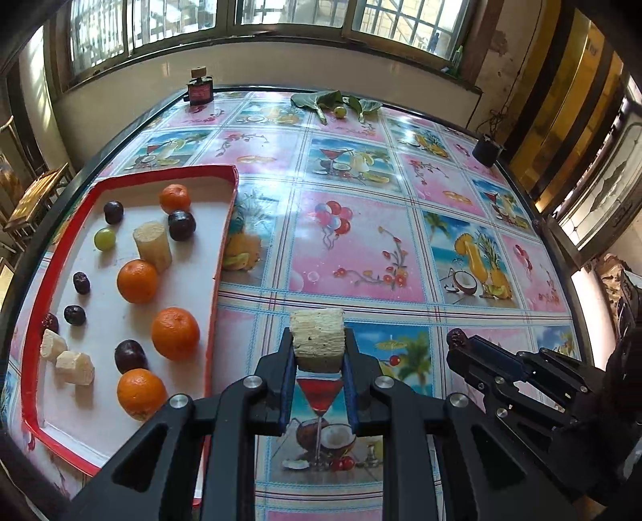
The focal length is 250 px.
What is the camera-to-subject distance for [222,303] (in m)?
0.181

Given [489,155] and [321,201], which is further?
[489,155]

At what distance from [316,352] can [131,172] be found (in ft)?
1.169

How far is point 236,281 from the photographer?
0.636 feet

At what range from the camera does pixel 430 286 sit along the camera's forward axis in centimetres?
21.8

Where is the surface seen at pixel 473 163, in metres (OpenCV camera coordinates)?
(0.319, -0.221, 0.401)

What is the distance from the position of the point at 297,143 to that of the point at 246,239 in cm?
18.9

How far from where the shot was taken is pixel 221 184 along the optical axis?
0.241m

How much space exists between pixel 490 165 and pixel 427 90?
871mm

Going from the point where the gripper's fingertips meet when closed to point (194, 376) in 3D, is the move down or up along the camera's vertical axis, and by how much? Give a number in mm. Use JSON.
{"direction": "down", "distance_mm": 39}

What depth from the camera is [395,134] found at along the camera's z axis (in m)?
0.394

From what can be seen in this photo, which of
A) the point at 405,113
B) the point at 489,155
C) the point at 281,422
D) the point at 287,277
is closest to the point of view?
the point at 281,422

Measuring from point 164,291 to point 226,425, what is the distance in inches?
6.20

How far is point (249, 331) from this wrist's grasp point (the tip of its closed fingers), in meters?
0.067

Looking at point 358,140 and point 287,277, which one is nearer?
point 287,277

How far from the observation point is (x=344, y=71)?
888mm

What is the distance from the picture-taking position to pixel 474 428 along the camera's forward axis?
0.169ft

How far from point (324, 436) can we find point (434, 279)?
172mm

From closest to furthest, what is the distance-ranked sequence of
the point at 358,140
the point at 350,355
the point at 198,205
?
1. the point at 350,355
2. the point at 198,205
3. the point at 358,140

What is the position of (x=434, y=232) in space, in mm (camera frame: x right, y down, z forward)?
(133, -45, 259)

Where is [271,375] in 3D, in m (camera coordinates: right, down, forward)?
(-0.017, 0.038, 0.083)

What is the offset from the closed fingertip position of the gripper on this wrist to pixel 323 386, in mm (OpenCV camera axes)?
(4, 46, 28)

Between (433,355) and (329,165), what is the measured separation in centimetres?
25.1

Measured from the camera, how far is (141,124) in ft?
1.094

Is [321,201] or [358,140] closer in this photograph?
[321,201]

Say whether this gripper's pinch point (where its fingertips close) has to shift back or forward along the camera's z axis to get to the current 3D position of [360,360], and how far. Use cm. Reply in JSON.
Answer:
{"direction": "back", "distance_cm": 4.0}

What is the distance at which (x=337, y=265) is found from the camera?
21.5cm
